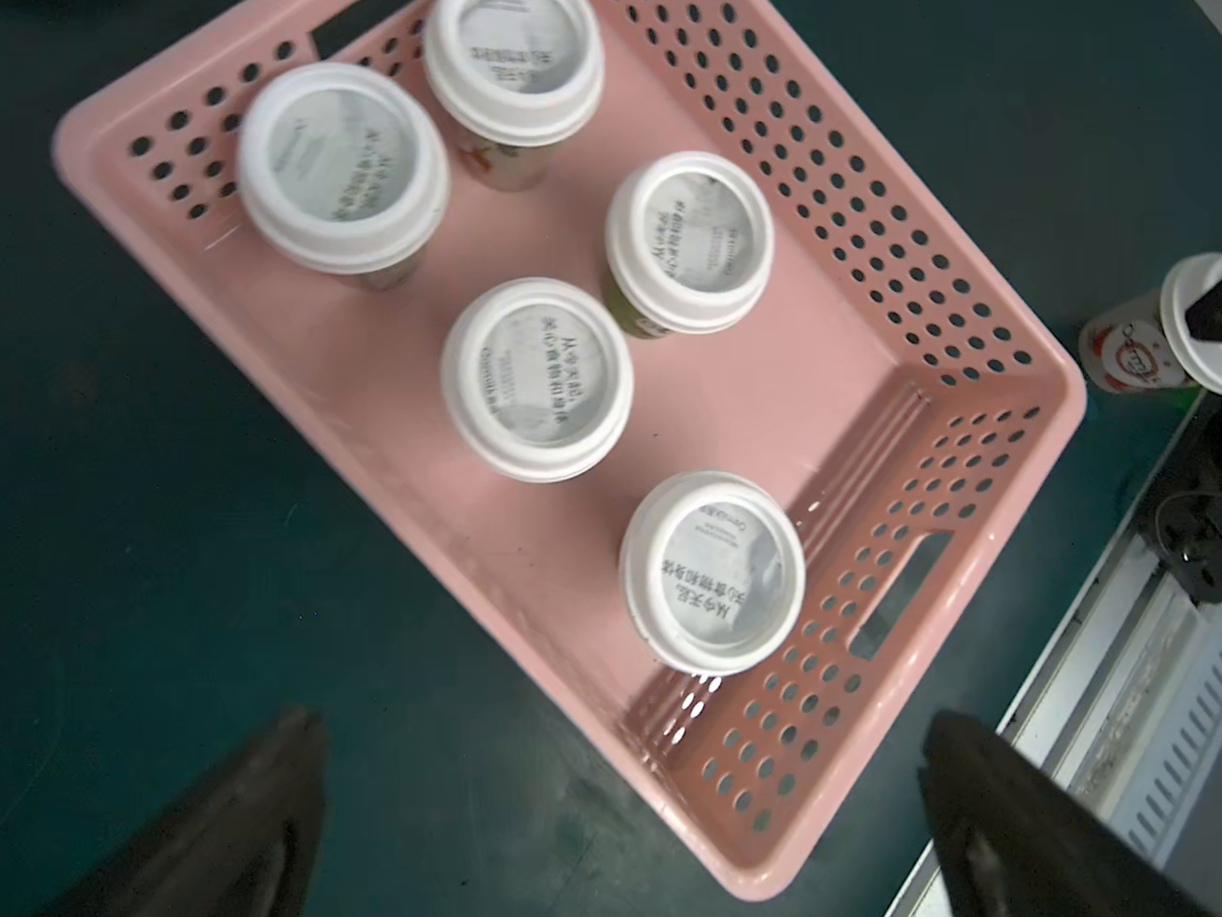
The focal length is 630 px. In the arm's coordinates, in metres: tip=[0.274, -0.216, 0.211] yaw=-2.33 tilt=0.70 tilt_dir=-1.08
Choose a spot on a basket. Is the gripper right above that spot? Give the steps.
Basket: at (826, 415)
Spot straight below the gripper: (528, 619)
Offset right in the picture ≈ 0.163 m
Offset up in the picture ≈ 0.085 m
Picture right, in the arm's axes = (cos(yaw), sin(yaw)) = (cos(-2.33), sin(-2.33)) = (-0.688, -0.725)
Picture up, in the arm's axes = (-sin(yaw), cos(yaw)) = (0.725, -0.688)
Move = offset right × picture right + offset up × picture up = 0.163 × (-0.688, -0.725) + 0.085 × (0.725, -0.688) = (-0.051, -0.177) m
Target = tip + move = (0.274, -0.216) + (-0.051, -0.177) = (0.223, -0.393) m
Distance to move = √((-0.051)² + (-0.177)²) = 0.184 m
Lined up (within 0.02 m)? 0.184 ≥ 0.02, so no
